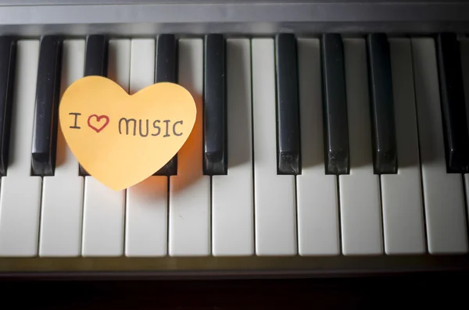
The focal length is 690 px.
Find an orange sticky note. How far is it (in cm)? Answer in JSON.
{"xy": [124, 127], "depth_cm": 37.7}
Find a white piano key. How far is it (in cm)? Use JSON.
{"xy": [238, 162], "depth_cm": 38.1}
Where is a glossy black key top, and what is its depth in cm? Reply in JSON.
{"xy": [214, 107], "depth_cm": 38.1}
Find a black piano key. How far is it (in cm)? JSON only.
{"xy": [166, 76], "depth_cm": 38.7}
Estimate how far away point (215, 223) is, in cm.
37.5
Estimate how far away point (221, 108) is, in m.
0.381
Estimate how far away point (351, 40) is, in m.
0.404
